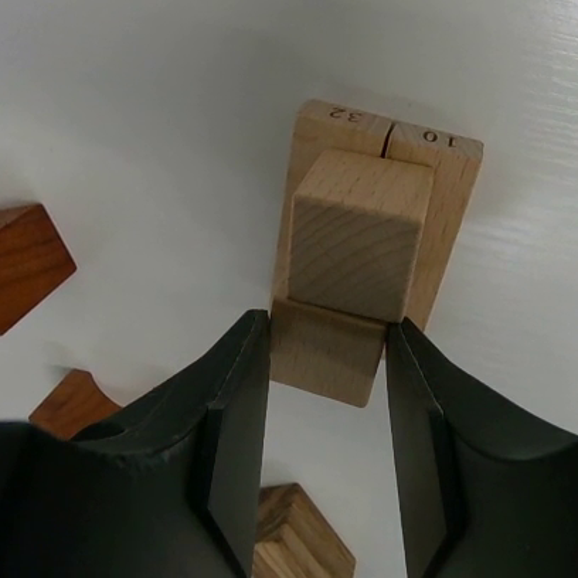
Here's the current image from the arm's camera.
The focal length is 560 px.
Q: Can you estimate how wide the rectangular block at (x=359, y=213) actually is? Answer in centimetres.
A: About 2.9 centimetres.
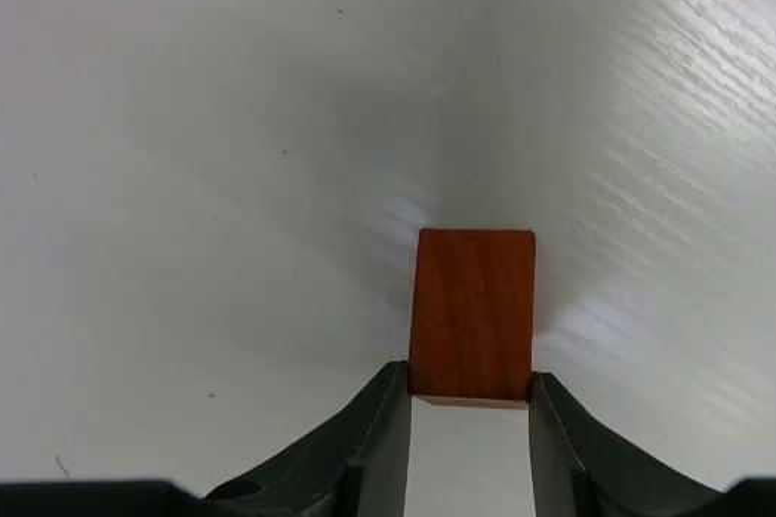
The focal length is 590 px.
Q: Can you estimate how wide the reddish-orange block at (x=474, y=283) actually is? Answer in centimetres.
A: About 2.9 centimetres.
